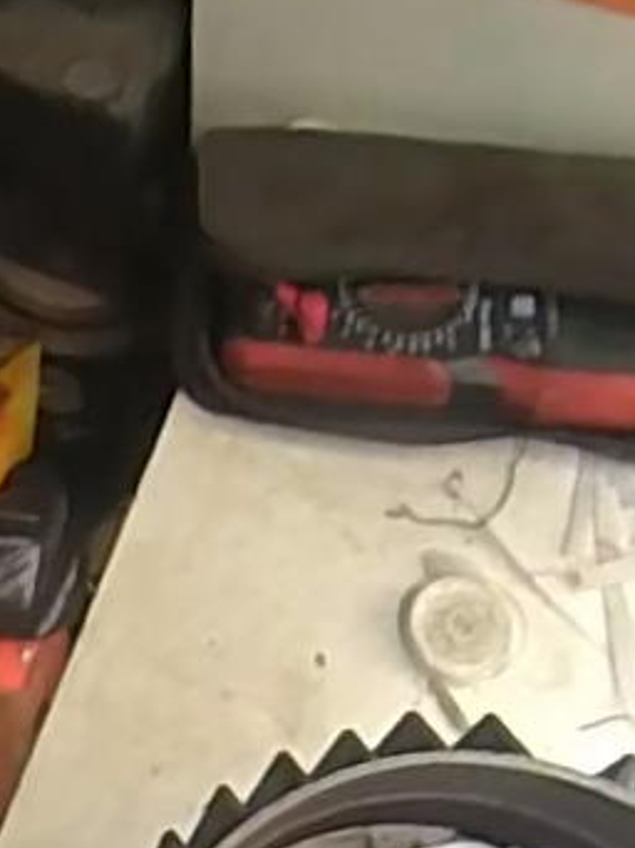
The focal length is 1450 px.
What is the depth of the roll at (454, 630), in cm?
54.9
